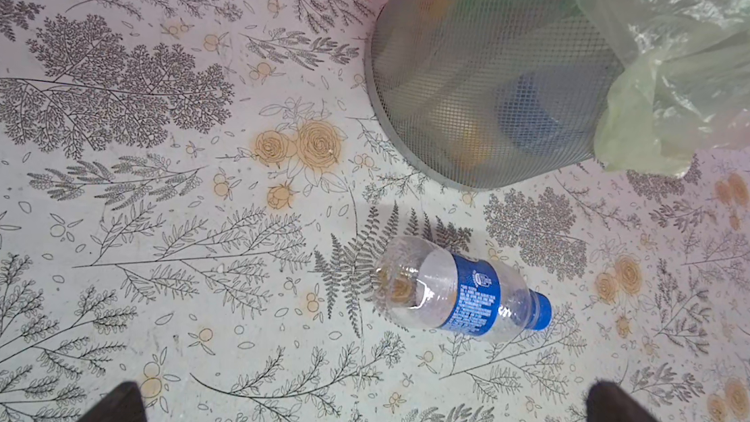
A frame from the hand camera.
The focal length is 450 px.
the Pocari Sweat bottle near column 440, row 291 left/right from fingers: 5.3 centimetres right
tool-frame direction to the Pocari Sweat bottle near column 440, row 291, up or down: down
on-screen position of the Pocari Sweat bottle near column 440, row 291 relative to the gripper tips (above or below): above
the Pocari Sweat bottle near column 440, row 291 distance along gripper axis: 18.7 centimetres
